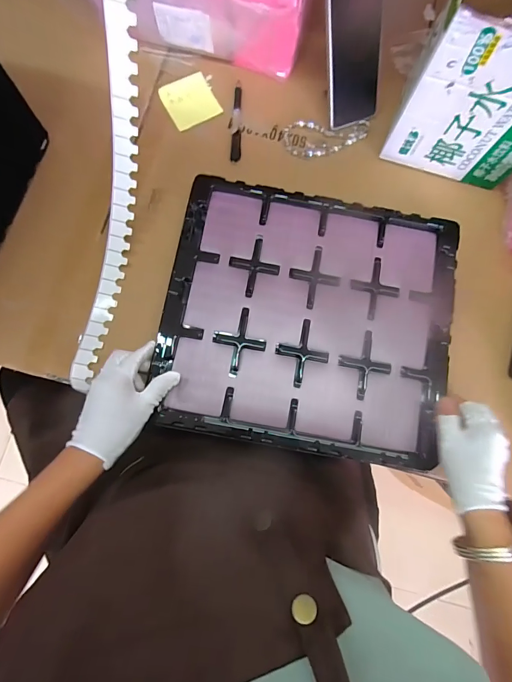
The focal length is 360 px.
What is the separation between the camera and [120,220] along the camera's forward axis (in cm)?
46.8

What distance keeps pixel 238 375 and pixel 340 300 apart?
0.167 m

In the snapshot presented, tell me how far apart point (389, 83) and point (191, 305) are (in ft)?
1.495

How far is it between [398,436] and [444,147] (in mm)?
397

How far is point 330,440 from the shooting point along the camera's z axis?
0.436 m

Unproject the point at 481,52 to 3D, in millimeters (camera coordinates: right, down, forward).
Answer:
(234, -299, 371)

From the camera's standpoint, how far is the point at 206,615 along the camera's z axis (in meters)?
0.234

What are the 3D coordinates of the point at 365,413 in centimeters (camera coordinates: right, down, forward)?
(13.7, 9.1, 44.8)

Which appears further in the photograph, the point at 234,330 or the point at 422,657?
the point at 234,330

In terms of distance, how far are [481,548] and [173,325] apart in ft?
1.369

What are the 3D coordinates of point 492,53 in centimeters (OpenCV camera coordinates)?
(24.4, -29.7, 36.9)

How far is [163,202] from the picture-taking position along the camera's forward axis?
51.7cm

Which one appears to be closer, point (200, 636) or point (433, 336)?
point (200, 636)

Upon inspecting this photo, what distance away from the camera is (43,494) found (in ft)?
1.146

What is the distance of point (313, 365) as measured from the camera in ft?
1.503

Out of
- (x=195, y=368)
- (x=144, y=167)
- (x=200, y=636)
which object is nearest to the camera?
(x=200, y=636)

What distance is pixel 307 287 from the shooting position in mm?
476

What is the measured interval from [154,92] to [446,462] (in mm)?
642

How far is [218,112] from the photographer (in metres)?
0.547

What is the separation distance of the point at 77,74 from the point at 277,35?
0.289 metres

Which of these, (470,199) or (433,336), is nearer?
(433,336)

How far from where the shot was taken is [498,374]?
49.5 centimetres

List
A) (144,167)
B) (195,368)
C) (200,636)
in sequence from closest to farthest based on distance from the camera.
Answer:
(200,636)
(195,368)
(144,167)
